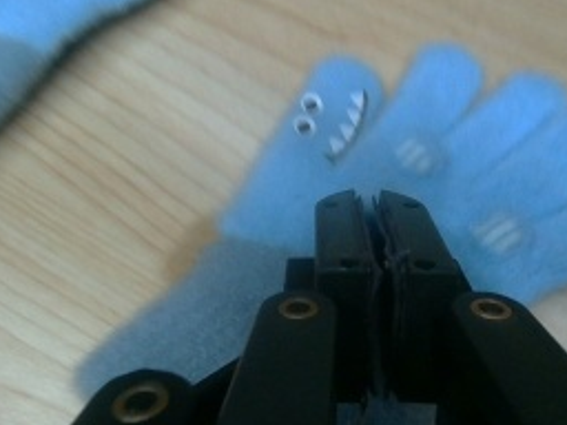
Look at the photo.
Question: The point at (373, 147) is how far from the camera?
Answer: About 12.9 centimeters

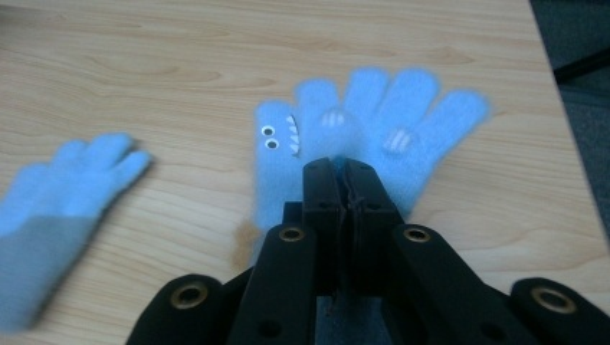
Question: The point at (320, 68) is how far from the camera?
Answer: About 27.3 centimeters

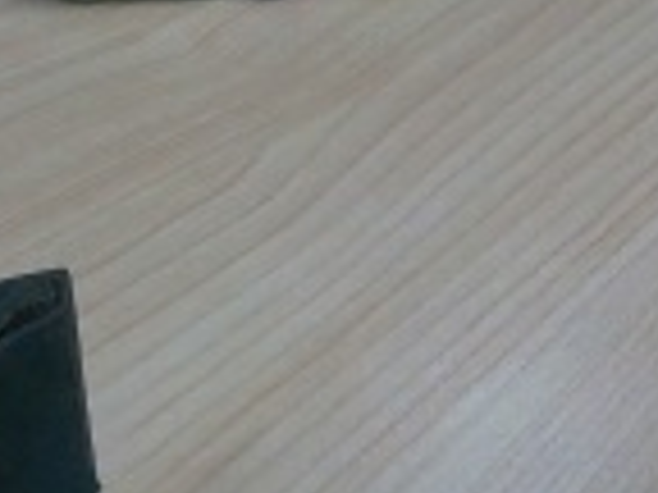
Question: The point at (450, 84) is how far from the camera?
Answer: About 22.5 centimeters

